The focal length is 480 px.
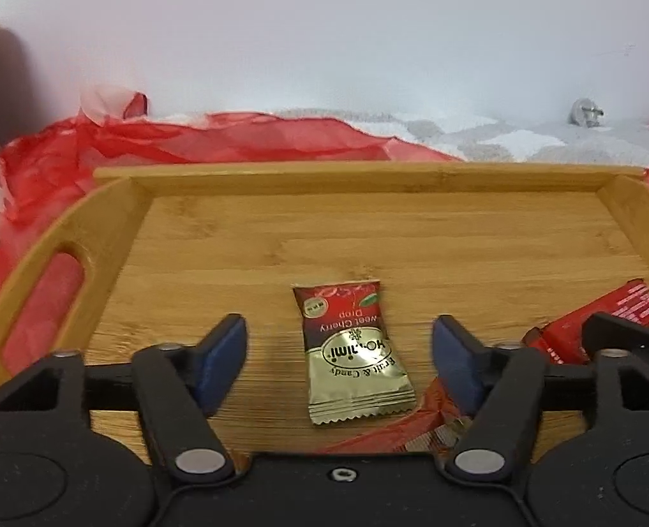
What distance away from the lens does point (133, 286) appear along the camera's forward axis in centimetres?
22.9

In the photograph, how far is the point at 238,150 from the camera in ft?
1.153

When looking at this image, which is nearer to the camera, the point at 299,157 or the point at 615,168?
the point at 615,168

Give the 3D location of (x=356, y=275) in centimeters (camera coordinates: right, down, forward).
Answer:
(1.6, 0.6, 23.3)

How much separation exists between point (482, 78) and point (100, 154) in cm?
36.7

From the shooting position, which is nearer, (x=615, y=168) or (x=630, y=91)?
(x=615, y=168)

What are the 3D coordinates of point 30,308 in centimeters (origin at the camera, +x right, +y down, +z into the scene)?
(-13.8, 2.5, 19.3)

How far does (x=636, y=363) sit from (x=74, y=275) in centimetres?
24.1

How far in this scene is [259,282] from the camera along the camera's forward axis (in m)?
0.231

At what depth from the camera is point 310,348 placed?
0.620ft

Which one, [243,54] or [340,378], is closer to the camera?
[340,378]

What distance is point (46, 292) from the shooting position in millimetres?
206

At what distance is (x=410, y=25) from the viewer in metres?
0.403

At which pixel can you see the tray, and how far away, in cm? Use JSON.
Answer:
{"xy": [372, 180], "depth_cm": 28.1}

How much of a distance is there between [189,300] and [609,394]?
0.617ft

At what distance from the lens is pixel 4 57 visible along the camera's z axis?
41.3 centimetres

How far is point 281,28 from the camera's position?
0.408 metres

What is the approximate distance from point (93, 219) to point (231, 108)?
26.5 cm
